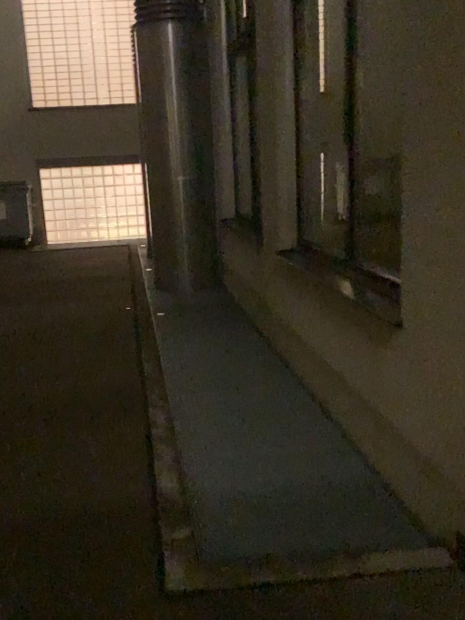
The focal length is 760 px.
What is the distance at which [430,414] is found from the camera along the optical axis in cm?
297

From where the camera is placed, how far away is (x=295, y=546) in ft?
9.85

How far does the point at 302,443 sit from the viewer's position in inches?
160

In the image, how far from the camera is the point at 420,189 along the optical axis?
2.96 metres

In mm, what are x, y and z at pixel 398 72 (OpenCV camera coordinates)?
(960, -1373, 4447)

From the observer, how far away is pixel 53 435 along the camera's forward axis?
4.38 m

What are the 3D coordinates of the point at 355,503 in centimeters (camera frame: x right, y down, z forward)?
(55, 86, 334)

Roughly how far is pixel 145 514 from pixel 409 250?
161 cm

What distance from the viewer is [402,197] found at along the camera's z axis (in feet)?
10.3

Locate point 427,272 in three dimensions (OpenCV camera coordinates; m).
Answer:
(0.75, -0.15, 2.94)

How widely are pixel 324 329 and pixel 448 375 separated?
1697 mm

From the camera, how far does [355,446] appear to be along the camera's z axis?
3.95 m

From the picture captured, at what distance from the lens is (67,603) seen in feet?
8.86

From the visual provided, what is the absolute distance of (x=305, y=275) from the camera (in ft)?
16.0
